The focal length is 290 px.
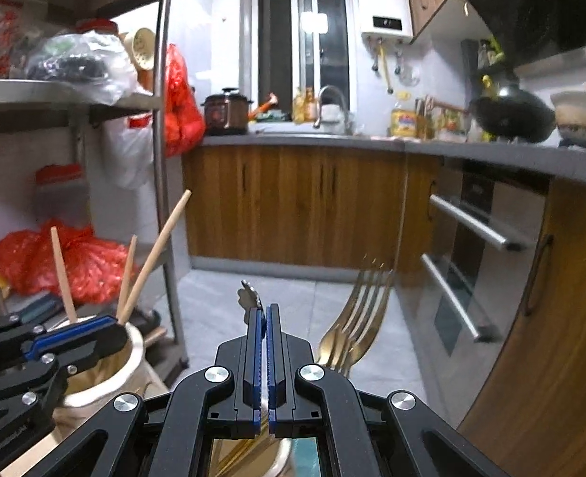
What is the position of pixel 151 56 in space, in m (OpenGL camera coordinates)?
(-0.600, 0.809, -0.999)

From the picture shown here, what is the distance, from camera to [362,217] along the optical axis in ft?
4.892

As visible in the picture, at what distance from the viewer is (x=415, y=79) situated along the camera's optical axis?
1.670 metres

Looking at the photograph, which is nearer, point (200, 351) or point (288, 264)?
point (200, 351)

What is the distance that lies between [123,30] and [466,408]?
1714 mm

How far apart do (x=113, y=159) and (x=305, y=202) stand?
0.956 metres

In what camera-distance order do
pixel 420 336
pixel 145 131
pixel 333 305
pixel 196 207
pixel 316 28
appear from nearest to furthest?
pixel 145 131 < pixel 420 336 < pixel 333 305 < pixel 196 207 < pixel 316 28

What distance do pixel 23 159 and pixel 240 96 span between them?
1256mm

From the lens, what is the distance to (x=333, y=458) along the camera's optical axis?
0.050 metres

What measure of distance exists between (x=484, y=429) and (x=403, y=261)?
1.025 metres

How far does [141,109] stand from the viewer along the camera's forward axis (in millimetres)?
625

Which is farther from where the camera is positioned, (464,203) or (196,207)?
(196,207)

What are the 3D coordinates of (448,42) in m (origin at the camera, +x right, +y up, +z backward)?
(1.019, 1.225, -1.350)

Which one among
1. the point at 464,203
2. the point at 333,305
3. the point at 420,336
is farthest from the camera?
the point at 333,305

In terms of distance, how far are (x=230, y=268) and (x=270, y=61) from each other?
1.532m

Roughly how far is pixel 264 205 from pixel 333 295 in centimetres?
59.7

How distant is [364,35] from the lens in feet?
5.186

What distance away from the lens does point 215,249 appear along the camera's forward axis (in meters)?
1.668

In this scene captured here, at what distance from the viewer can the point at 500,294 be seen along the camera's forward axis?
50.5 centimetres

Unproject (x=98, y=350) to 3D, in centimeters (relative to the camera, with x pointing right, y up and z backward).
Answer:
(-9.8, -5.7, -11.8)

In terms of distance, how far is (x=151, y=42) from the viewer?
0.959 meters

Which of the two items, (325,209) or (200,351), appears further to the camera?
(325,209)

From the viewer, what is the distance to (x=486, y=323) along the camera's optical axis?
0.543m
